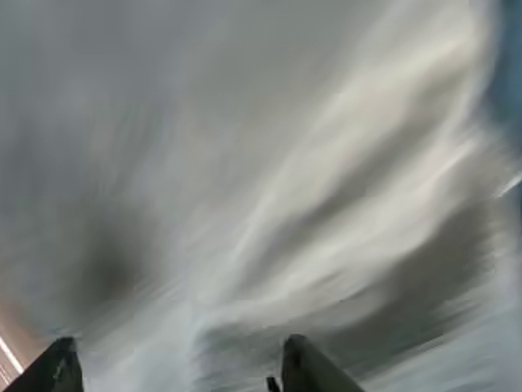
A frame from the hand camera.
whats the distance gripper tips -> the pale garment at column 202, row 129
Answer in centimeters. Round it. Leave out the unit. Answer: 15
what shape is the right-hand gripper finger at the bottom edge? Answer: roughly triangular with a blunt tip
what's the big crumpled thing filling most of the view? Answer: it looks like a piece of fabric, though it's too blurry to say exactly what kind.
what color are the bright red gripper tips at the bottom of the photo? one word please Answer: black
